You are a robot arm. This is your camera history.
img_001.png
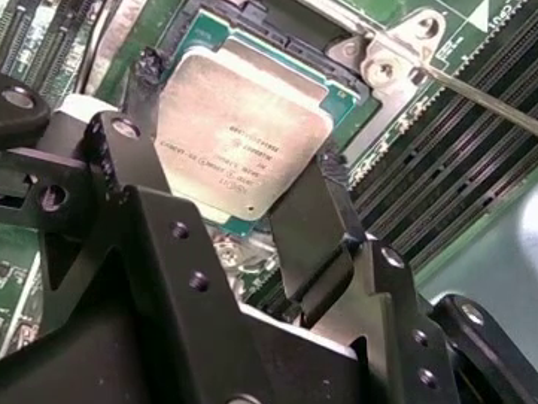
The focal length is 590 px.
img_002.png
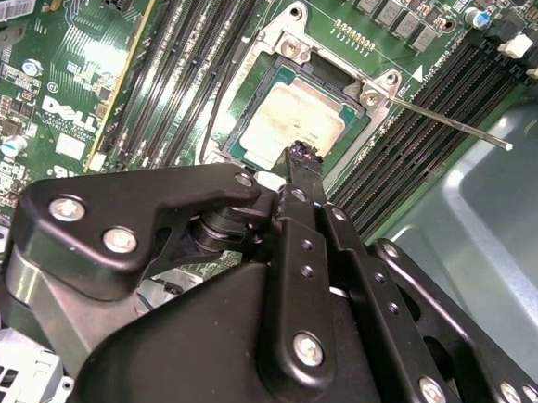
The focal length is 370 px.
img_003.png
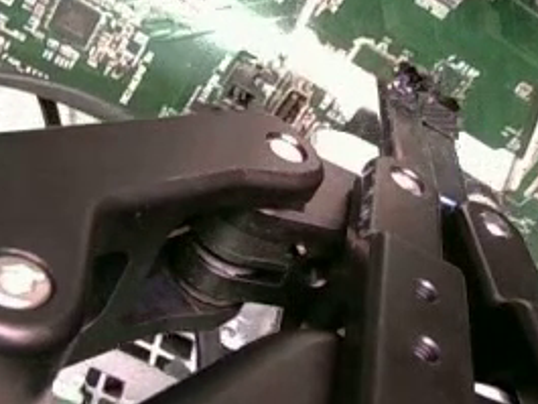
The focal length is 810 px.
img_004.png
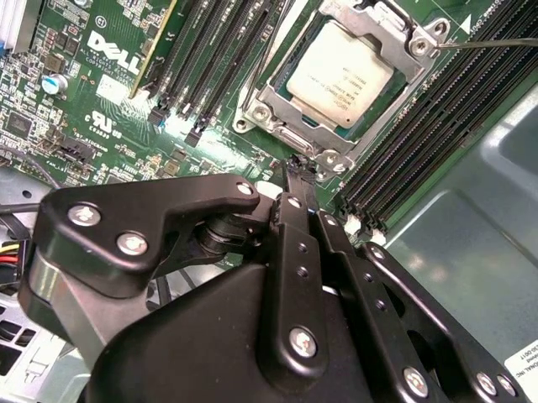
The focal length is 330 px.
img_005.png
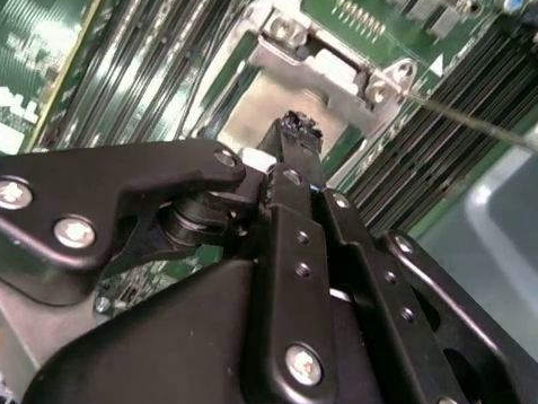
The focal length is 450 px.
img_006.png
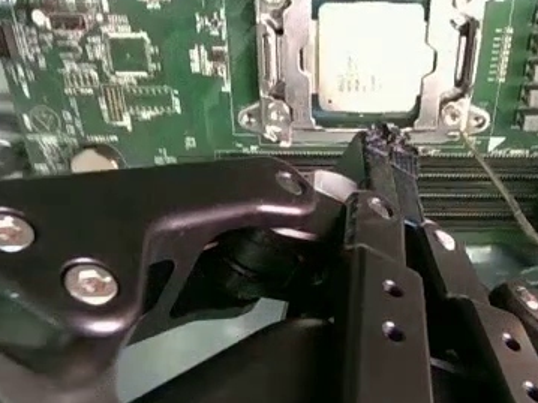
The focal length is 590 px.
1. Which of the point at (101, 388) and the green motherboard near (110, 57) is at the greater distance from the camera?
the green motherboard near (110, 57)
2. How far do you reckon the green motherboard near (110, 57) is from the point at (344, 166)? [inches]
4.9 inches
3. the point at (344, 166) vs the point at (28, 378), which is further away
the point at (344, 166)
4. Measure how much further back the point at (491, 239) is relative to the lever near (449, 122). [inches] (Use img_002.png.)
1.3 inches
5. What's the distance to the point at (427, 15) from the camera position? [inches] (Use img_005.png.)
6.2 inches
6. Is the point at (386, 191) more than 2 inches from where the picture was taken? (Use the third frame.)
yes
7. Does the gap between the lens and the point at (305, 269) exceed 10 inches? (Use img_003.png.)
no
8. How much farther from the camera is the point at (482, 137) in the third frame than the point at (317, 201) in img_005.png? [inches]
3.7 inches
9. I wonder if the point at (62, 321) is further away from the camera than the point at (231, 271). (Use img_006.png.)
no
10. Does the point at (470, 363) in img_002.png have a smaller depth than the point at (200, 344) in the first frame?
no
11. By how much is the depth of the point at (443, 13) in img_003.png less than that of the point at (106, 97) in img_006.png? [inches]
1.7 inches
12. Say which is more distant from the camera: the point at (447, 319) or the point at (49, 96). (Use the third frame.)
the point at (49, 96)
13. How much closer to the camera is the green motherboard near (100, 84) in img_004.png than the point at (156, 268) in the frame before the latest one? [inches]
2.2 inches
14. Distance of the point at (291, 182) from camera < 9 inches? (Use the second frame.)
yes
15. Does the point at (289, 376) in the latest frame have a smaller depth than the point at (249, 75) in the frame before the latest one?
yes
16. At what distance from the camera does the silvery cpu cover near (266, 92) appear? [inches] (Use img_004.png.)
6.6 inches
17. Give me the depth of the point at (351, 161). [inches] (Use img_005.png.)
7.6 inches
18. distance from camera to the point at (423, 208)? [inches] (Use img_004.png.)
8.0 inches
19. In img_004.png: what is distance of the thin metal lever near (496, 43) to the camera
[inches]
5.1 inches
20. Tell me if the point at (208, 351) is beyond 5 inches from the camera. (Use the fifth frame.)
no
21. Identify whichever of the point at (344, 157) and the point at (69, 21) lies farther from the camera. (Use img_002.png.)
the point at (344, 157)
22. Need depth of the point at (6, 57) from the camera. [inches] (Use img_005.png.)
6.5 inches
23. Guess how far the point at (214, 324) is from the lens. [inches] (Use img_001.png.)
2.9 inches
